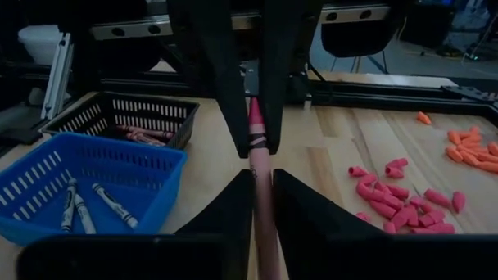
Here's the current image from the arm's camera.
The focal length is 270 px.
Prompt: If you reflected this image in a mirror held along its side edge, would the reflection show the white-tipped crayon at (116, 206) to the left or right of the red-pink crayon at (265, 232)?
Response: Right

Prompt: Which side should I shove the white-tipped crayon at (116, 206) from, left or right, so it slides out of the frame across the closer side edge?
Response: Right

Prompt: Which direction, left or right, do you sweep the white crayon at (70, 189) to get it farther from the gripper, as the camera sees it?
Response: Left

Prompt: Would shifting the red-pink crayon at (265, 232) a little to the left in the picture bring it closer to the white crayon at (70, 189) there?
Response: Yes

